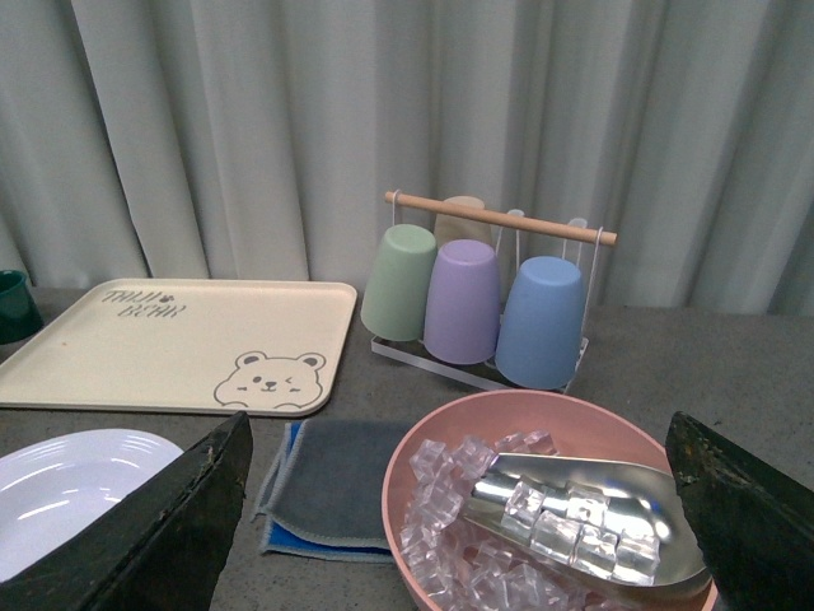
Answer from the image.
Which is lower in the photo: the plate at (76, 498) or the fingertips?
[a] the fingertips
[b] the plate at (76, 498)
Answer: [b]
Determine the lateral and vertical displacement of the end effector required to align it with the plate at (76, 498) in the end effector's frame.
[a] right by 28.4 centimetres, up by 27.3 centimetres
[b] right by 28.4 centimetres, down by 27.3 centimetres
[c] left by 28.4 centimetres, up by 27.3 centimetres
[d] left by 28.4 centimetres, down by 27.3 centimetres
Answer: [d]
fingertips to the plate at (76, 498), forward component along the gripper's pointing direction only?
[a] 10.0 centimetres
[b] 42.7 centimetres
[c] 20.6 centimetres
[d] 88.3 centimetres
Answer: [c]
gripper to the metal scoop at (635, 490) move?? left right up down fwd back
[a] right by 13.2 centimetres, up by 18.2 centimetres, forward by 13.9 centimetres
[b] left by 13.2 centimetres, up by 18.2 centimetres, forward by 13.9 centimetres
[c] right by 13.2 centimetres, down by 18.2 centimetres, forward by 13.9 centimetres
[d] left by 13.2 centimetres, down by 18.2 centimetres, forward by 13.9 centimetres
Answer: [c]
